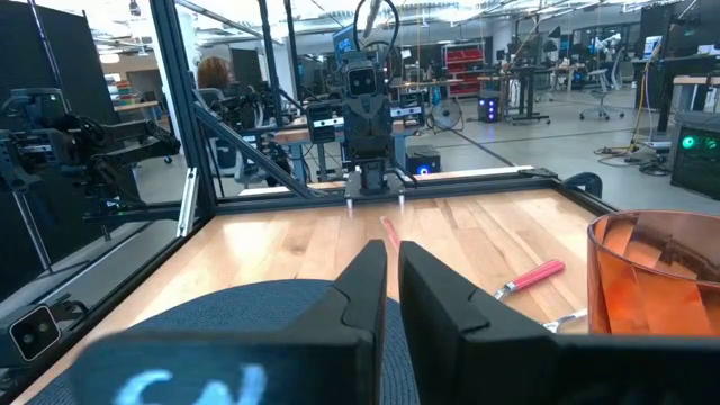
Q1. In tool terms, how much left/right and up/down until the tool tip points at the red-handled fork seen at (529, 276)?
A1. right 0.198 m, down 0.188 m

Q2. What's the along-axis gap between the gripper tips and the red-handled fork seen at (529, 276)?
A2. 0.288 m

